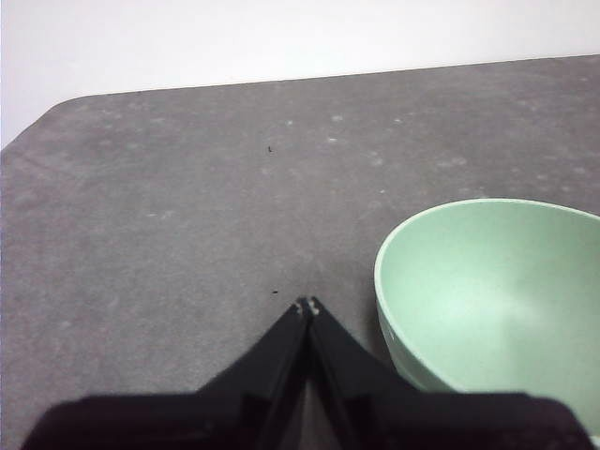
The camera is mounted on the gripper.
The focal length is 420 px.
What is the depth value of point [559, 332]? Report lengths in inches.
9.7 inches, roughly.
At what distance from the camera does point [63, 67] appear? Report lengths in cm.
I'd estimate 70.6 centimetres.
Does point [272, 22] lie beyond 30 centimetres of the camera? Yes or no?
Yes.
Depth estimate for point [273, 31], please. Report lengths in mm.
I'd say 714 millimetres.
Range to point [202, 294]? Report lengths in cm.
I'd say 31.1 centimetres.
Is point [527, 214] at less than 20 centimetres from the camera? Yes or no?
No.
